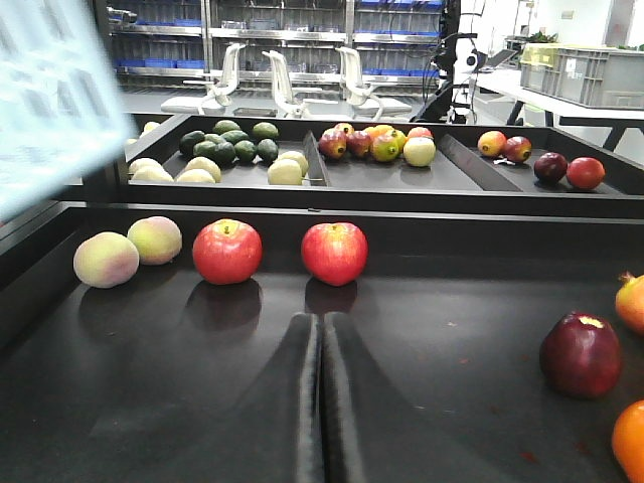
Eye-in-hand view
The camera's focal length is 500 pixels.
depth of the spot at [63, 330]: 606 mm
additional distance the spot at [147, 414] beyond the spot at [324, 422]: 378 mm
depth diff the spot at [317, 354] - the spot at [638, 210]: -821 mm
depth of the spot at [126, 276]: 699 mm
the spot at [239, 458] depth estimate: 62 mm
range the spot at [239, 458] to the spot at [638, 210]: 1041 mm
